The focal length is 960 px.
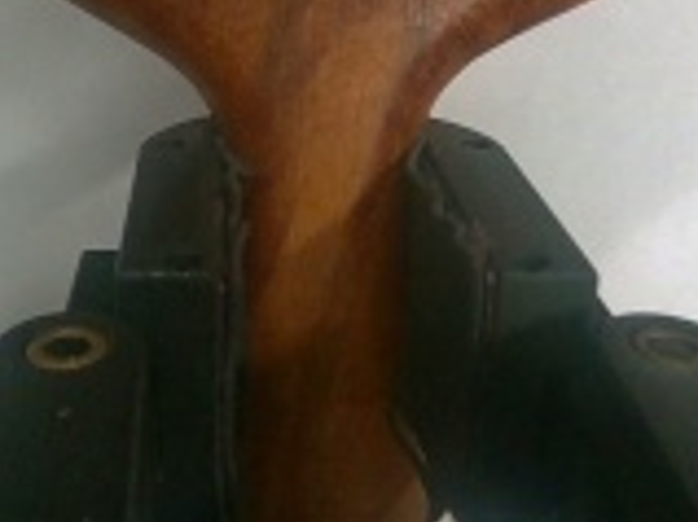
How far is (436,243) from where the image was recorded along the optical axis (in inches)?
3.19

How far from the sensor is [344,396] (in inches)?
3.45

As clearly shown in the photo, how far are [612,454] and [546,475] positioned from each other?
0.012 m

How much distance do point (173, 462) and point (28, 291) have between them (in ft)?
0.303

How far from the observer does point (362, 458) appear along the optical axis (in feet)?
0.289

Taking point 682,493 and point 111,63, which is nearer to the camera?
point 682,493

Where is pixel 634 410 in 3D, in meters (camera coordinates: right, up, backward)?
(0.019, -0.010, -0.067)

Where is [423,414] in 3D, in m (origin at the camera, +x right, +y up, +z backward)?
(0.006, -0.013, -0.085)

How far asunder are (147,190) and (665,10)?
0.430ft

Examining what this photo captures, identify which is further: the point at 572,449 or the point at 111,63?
the point at 111,63

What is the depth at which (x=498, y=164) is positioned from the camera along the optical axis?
0.299ft

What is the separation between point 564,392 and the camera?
76 millimetres

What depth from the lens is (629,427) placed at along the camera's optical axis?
0.067m

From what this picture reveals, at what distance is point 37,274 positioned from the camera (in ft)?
0.516

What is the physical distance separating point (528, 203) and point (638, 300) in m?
0.096

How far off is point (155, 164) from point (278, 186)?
12 millimetres

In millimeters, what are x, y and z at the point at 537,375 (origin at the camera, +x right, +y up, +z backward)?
(14, -8, -76)

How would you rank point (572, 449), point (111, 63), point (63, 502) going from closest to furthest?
point (63, 502), point (572, 449), point (111, 63)

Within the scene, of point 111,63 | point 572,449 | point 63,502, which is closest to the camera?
point 63,502

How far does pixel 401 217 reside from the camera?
0.285 feet

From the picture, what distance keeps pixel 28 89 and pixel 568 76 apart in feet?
0.318

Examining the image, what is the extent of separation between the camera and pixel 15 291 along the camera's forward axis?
0.156 m

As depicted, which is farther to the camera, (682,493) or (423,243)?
(423,243)
